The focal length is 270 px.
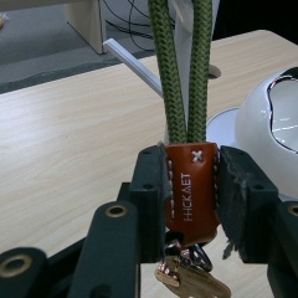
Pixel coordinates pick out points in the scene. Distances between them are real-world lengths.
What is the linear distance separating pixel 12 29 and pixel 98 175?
2.012 m

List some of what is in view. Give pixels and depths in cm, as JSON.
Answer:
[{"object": "keychain", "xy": [190, 186], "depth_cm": 9.1}]

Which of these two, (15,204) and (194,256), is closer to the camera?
(194,256)

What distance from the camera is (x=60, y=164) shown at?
0.313 metres

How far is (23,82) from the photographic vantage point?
1.510 meters

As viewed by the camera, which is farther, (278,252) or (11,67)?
(11,67)

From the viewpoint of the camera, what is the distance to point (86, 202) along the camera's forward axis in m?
0.281

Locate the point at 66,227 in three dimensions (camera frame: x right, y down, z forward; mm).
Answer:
(-78, 75, 261)

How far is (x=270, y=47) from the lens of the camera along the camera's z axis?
540 mm

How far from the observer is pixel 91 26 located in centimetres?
170.1

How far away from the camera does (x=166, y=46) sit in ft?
0.302

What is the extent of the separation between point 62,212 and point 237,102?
0.293 meters

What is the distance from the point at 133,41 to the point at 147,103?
1624mm

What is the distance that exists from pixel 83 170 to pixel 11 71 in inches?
59.79

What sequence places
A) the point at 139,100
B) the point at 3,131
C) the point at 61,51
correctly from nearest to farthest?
the point at 3,131 → the point at 139,100 → the point at 61,51

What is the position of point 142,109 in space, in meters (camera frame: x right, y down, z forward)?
(-0.009, -0.056, 0.386)

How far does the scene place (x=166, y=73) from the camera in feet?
0.303

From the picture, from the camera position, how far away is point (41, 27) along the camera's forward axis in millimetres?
1944
